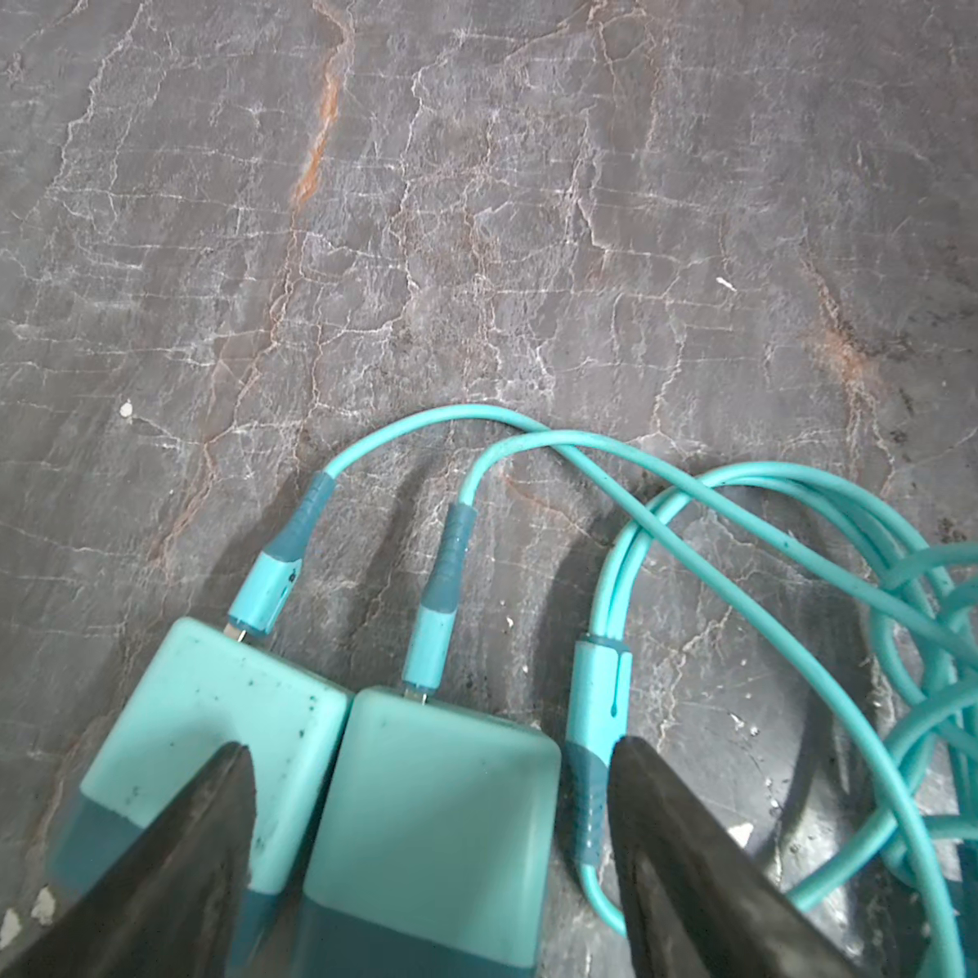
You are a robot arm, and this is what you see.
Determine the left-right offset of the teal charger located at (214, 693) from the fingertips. Left by 4.1 centimeters
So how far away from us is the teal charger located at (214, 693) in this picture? 10.4 centimeters
